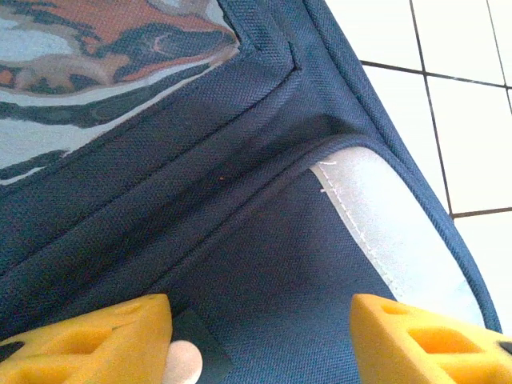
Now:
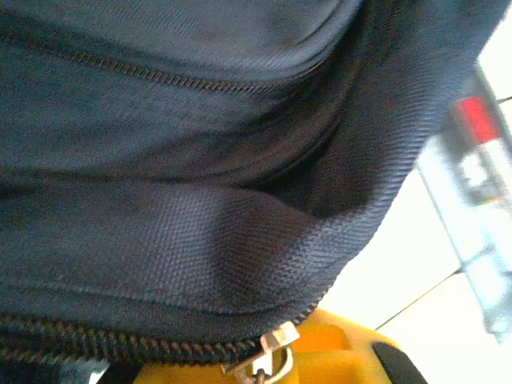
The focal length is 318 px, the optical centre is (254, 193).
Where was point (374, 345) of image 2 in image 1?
on the gripper
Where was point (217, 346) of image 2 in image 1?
on the gripper
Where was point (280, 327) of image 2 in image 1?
moved
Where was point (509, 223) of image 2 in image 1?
out of view
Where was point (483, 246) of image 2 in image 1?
out of view
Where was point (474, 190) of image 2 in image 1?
out of view
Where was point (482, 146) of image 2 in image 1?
out of view
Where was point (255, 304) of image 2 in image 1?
on the gripper
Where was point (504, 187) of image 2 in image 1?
out of view
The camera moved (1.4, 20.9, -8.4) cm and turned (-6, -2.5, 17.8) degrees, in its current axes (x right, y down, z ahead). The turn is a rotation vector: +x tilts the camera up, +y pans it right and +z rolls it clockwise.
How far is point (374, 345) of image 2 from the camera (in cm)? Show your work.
Same point in image 1: it moves with the camera, so can't triangulate
Depth by eye ≈ 6.3 cm
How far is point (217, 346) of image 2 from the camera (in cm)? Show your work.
Same point in image 1: it moves with the camera, so can't triangulate
Depth by eye ≈ 6.0 cm
